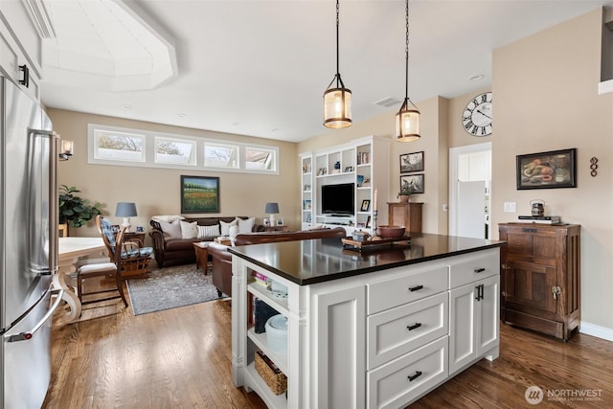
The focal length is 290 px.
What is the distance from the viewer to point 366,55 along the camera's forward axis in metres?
3.30

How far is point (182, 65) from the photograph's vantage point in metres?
3.50

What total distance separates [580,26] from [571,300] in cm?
250

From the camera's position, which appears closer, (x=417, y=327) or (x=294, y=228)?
(x=417, y=327)

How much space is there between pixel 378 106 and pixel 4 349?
5217 millimetres

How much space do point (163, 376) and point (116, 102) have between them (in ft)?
15.3

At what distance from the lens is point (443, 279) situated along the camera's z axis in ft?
5.75

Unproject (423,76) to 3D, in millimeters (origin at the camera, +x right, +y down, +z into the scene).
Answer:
(1569, -1716, 3848)

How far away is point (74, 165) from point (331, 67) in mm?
5087

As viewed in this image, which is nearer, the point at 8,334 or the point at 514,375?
the point at 8,334

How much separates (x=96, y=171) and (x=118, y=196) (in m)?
0.60

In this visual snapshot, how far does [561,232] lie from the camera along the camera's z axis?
247 centimetres

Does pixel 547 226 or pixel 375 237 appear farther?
pixel 547 226

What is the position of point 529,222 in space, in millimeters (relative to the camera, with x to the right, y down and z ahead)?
(2190, 179, 2830)

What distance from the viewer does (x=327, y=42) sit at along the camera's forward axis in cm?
304

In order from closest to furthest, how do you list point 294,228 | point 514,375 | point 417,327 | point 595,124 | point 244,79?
1. point 417,327
2. point 514,375
3. point 595,124
4. point 244,79
5. point 294,228

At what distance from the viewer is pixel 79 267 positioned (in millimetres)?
3285

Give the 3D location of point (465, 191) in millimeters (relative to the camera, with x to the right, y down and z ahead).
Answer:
(2457, -208, 4461)

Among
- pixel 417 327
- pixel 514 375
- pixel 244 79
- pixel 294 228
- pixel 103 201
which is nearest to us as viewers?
pixel 417 327

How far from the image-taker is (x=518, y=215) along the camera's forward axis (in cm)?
304

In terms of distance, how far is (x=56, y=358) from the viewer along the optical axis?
2.27m

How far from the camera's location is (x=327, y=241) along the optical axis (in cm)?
239

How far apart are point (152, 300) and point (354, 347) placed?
10.4 feet
